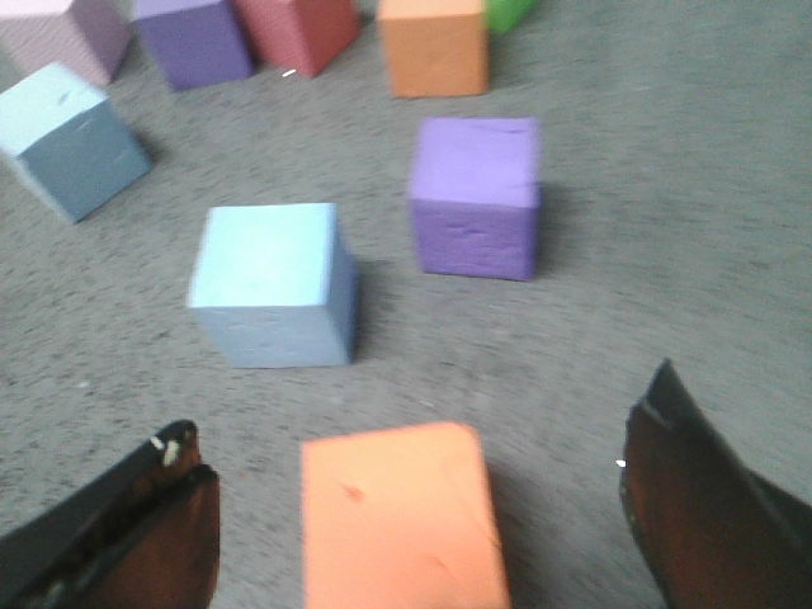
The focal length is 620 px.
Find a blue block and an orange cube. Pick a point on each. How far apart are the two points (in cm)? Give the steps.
Blue block: at (66, 142), depth ≈ 36.1 cm
Orange cube: at (401, 533), depth ≈ 20.9 cm
Offset across the image ≈ 25.3 cm
Depth offset = 36.1 - 20.9 = 15.2 cm
Distance = √(offset across the image² + depth offset²) = √(25.3² + 15.2²) = 29.5 cm
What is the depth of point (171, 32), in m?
0.420
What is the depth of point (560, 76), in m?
0.424
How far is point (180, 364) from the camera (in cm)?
32.4
